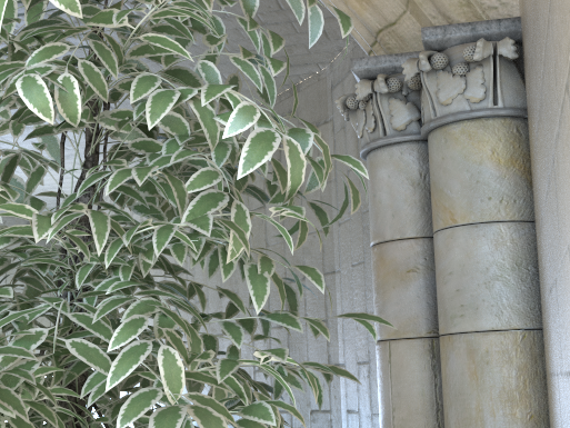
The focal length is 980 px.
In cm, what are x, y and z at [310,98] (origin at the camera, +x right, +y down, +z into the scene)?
(20, -90, 769)

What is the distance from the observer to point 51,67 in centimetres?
105

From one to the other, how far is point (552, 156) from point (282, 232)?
41 cm

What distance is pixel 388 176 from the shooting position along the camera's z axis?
2340mm

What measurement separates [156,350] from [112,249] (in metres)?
0.17

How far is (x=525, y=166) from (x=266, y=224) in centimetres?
614

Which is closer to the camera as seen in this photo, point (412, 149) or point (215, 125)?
point (215, 125)

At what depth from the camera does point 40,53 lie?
1.06 metres

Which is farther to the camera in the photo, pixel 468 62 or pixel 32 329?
pixel 468 62

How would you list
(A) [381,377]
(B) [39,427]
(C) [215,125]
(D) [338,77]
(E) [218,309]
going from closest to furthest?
(C) [215,125] → (B) [39,427] → (A) [381,377] → (D) [338,77] → (E) [218,309]

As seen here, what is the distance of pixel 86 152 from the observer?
4.12 feet

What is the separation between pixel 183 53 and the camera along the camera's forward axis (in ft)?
3.76

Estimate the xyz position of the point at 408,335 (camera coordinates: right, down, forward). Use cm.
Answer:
(28, 28, 226)

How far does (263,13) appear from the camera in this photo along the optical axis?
6.40 m

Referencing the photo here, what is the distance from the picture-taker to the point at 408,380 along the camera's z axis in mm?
2243

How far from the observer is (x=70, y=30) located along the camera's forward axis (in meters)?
1.15

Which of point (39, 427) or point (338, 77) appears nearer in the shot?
point (39, 427)

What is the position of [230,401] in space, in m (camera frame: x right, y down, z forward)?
(-0.07, 0.25, 1.33)

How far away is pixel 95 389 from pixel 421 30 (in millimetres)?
1491

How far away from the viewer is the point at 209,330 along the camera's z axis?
29.8 feet

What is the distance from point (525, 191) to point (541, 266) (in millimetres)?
265

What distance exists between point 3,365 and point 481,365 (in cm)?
133

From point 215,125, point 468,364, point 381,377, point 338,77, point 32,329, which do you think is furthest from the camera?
point 338,77
